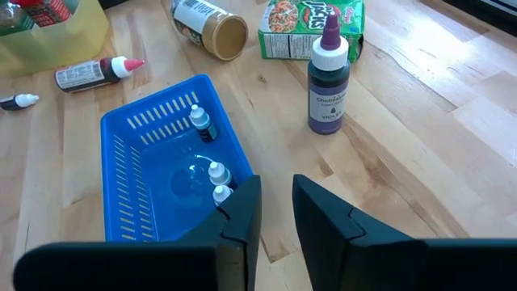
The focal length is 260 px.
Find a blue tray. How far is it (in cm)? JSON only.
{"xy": [157, 154], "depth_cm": 28.7}
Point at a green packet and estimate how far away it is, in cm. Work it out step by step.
Location: (292, 27)
Edge pixels: (258, 30), (363, 30)
Apparent size = 363 − 258 = 105 px
True size ≈ 12.0 cm
Depth = focal length × true size ÷ apparent size = 260 × 12.0 ÷ 105 = 29.7 cm
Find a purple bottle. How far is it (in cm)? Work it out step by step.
Location: (329, 64)
Edge pixels: (308, 73), (349, 73)
Apparent size = 349 − 308 = 41 px
True size ≈ 3.3 cm
Depth = focal length × true size ÷ apparent size = 260 × 3.3 ÷ 41 = 20.9 cm
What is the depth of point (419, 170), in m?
0.231
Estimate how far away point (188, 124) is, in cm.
29.1
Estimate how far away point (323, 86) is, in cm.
21.6
